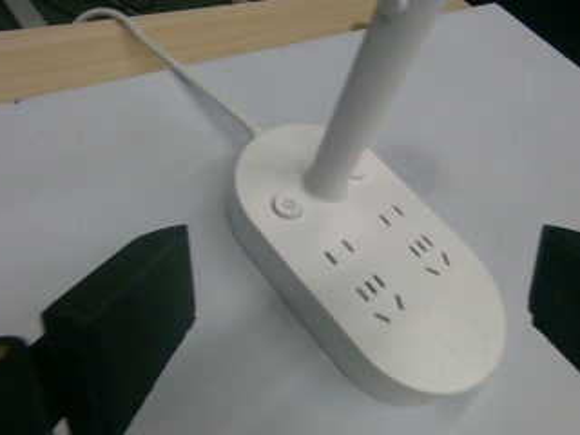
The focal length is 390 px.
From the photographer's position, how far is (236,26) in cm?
37.3

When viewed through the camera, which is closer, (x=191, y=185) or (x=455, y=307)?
(x=455, y=307)

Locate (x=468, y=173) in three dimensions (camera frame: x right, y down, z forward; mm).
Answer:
(146, -36, 308)

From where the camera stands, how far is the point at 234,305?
20.5cm

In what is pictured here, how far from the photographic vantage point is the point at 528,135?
361 millimetres

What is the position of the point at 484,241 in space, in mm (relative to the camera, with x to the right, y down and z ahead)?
(140, 18, 270)

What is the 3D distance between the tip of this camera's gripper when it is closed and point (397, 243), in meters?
0.108

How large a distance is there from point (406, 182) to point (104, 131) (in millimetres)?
203

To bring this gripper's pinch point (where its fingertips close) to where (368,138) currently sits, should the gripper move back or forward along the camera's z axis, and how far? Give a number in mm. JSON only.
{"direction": "forward", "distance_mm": 70}

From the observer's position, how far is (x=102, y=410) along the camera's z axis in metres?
0.065

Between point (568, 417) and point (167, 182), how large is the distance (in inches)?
10.58

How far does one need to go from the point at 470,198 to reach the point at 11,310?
288mm

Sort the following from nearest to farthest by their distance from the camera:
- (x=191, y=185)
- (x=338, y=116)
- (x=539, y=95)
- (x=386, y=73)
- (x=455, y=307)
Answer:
(x=386, y=73)
(x=338, y=116)
(x=455, y=307)
(x=191, y=185)
(x=539, y=95)

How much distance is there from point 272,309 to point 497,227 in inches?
7.29

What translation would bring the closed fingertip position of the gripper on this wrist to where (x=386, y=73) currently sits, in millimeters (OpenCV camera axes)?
(18, -64, 40)

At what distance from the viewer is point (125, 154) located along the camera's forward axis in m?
0.242

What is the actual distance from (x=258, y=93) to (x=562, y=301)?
0.857ft

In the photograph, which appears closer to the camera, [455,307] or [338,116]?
[338,116]

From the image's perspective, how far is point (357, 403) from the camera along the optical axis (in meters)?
0.191

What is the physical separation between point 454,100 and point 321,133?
7.39 inches

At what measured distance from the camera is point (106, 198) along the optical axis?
224 millimetres

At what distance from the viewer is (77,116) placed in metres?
0.250

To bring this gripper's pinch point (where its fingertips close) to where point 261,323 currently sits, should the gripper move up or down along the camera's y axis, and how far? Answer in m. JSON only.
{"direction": "down", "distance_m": 0.047}

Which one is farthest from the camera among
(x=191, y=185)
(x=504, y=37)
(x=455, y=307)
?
(x=504, y=37)

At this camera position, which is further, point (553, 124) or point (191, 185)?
point (553, 124)

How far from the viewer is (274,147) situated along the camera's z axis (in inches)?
9.08

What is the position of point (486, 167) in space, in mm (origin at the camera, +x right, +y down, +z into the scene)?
(166, -42, 318)
